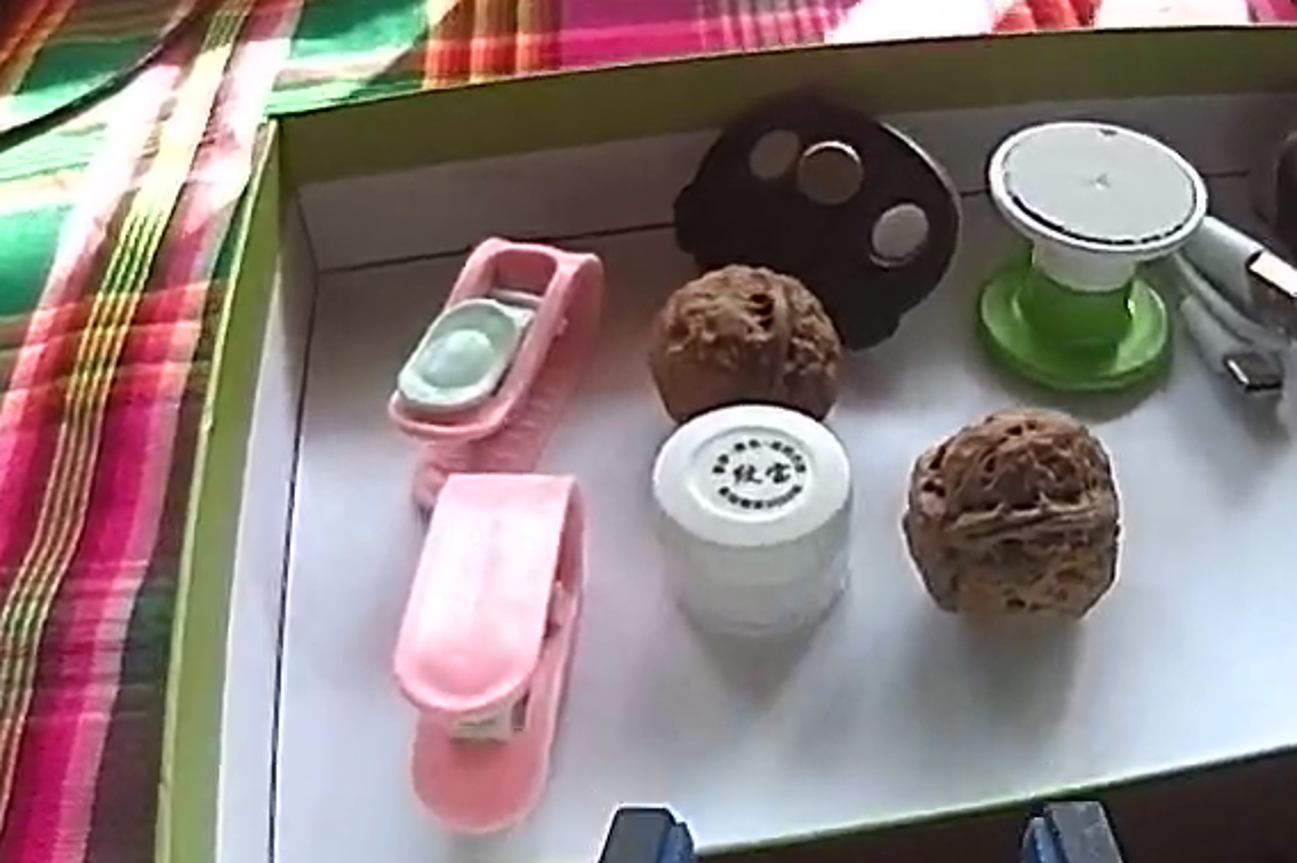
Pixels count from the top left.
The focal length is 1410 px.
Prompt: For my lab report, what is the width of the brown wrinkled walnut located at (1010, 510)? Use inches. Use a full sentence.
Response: In reality, the brown wrinkled walnut located at (1010, 510) is 1.1in wide.

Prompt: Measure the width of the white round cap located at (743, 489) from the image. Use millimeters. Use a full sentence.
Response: From the image, the width of the white round cap located at (743, 489) is estimated at 24mm.

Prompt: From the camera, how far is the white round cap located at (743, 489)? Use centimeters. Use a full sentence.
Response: In camera coordinates, the white round cap located at (743, 489) has a depth of 18.3cm.

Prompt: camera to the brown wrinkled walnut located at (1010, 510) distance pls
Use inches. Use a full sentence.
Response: The z-distance from the camera to the brown wrinkled walnut located at (1010, 510) is 6.8in.

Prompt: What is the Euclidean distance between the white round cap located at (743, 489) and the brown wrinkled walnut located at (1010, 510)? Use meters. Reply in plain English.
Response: Straight-line distance, the white round cap located at (743, 489) to the brown wrinkled walnut located at (1010, 510): 0.035m.

